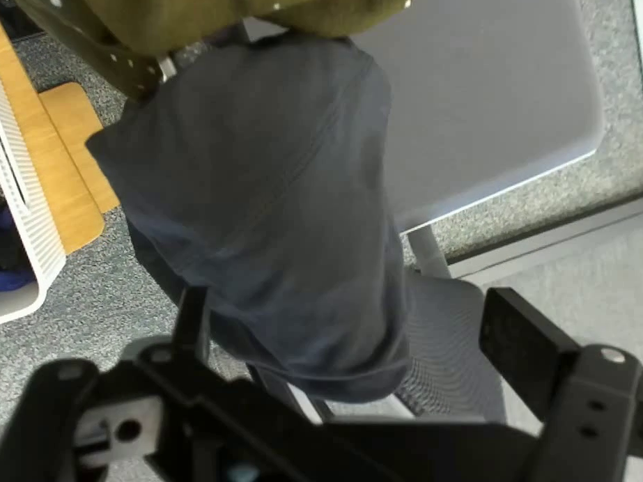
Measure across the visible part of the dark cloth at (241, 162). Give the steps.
Physical span: about 13.0 cm
Endpoints: (232, 43), (258, 365)
Span in pixels = sqrt((258 - 232)^2 + (365 - 43)^2) = 323 px
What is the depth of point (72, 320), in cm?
128.3
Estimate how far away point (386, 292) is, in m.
0.204
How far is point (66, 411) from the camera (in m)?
0.095
